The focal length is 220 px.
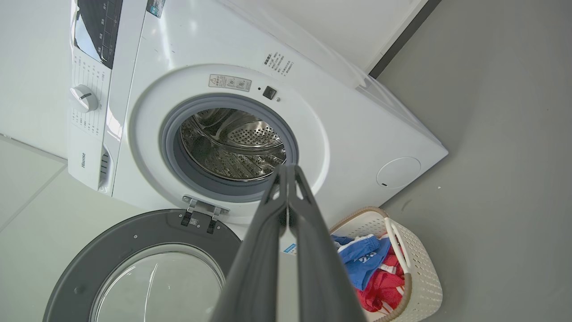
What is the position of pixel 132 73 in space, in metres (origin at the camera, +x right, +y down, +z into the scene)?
(-0.282, -0.161, 0.407)

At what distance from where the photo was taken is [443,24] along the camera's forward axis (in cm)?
74.9

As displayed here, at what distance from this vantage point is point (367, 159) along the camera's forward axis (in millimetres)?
535

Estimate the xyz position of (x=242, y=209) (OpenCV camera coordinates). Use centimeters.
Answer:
(-12.6, 15.5, 68.1)

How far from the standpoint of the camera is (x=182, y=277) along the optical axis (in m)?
0.549

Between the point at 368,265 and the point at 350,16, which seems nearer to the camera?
the point at 368,265

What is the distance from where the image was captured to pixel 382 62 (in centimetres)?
94.3

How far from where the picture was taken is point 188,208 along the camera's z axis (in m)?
0.630

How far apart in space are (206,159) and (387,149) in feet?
1.743

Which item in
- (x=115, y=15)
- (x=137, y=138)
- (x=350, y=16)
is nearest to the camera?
(x=115, y=15)

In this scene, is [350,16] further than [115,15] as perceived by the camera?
Yes

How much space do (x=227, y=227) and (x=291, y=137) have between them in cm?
36.0

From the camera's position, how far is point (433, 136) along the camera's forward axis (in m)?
0.529

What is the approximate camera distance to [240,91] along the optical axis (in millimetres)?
443

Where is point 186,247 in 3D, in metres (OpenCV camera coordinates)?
(-0.253, 0.230, 0.574)

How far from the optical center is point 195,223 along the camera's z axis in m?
0.619

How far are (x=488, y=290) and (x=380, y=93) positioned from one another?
483 mm

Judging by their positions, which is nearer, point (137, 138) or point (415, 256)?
point (415, 256)

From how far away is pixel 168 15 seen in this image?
1.136 ft

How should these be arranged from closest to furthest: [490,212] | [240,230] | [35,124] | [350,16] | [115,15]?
[115,15]
[490,212]
[240,230]
[350,16]
[35,124]

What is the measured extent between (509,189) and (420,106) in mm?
367

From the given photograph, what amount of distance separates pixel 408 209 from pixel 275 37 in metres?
0.547

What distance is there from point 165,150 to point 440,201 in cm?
69.0
